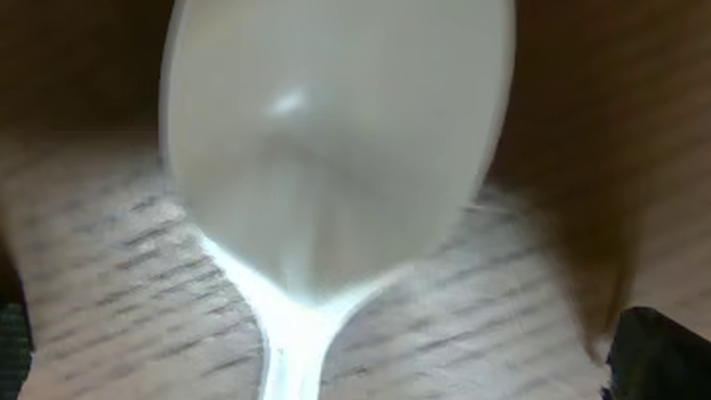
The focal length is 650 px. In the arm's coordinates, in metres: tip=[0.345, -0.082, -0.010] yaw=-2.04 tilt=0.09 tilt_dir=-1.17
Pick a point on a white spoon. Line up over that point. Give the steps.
White spoon: pixel (339, 52)
Where the gripper would land: (310, 337)
Offset right in the picture ≈ 0.004 m
Offset up in the picture ≈ 0.046 m
Picture right, in the arm's axes = (cos(yaw), sin(yaw)) = (cos(-2.04), sin(-2.04)) = (-0.452, -0.892)
Picture up, in the arm's axes = (-sin(yaw), cos(yaw)) = (0.892, -0.452)
Move = offset right · picture right + offset up · picture up = 0.004 · (-0.452, -0.892) + 0.046 · (0.892, -0.452) = (0.039, -0.024) m
Goal = tip + move = (0.345, -0.082) + (0.039, -0.024) = (0.384, -0.106) m
Distance to move = √(0.039² + (-0.024)²) = 0.046 m
Already lined up (within 0.02 m)? 0.046 ≥ 0.02, so no
